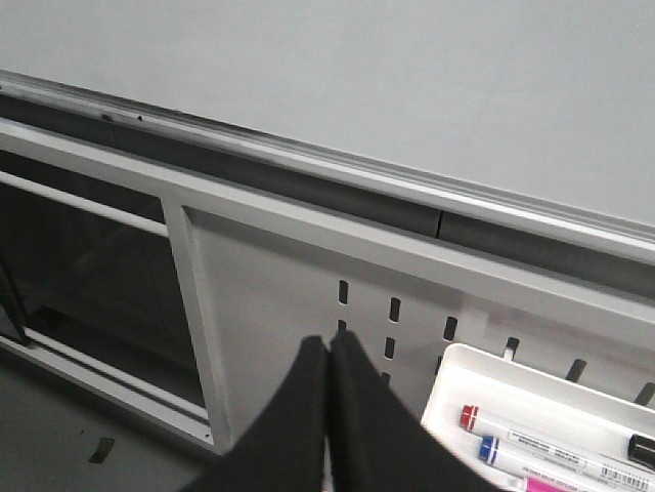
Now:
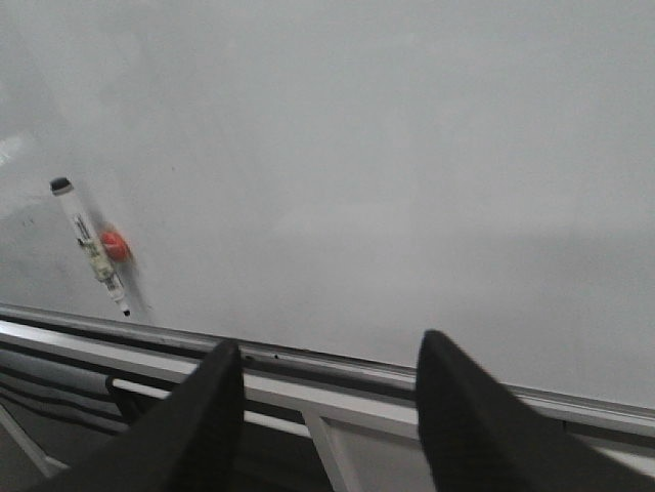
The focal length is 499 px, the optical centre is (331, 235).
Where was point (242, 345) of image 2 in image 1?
[98, 101]
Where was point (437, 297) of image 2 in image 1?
[348, 35]
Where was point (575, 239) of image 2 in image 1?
out of view
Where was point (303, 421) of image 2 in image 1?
[161, 215]
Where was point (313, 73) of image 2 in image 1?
out of view
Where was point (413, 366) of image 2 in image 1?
[301, 139]
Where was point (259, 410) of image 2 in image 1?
[112, 202]
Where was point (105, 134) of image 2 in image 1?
out of view
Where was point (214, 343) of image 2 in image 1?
[63, 94]
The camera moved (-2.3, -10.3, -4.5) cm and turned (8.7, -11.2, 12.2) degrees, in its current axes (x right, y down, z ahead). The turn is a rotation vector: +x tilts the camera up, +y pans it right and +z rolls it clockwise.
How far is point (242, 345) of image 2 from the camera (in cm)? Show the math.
In image 1: (98, 101)
Lens distortion: small
Without the rotation = (98, 101) rotated by (-8.7, 11.2, -12.2) degrees = (198, 223)
Disparity in y = 223 - 345 = -122 px
Pixels from centre = 223 - 235 = -12 px
Depth = (focal length * move down - pixels from centre * move ahead) / disparity = (499 * (-10.3) - (-12) * (-4.5)) / (-122) = (-5139.7 - 54) / (-122) = -5193.7 / (-122) = 42.6 cm
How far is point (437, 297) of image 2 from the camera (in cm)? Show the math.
In image 1: (348, 35)
Lens distortion: small
Without the rotation = (348, 35) rotated by (-8.7, 11.2, -12.2) degrees = (410, 106)
Disparity in y = 106 - 297 = -191 px
Pixels from centre = 106 - 235 = -129 px
Depth = (focal length * move down - pixels from centre * move ahead) / disparity = (499 * (-10.3) - (-129) * (-4.5)) / (-191) = (-5139.7 - 580.5) / (-191) = -5720.2 / (-191) = 29.9 cm
